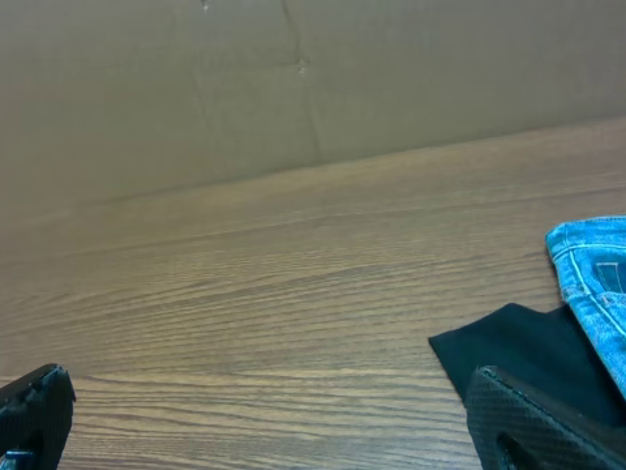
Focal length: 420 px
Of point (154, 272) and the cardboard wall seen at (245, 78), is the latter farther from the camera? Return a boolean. true
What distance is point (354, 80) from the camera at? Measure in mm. approx. 570 mm
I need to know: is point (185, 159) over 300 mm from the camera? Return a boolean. true
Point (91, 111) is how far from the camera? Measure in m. approx. 0.612 m
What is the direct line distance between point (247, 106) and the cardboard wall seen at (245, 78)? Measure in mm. approx. 38 mm
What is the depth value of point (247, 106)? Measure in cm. approx. 59.7 cm
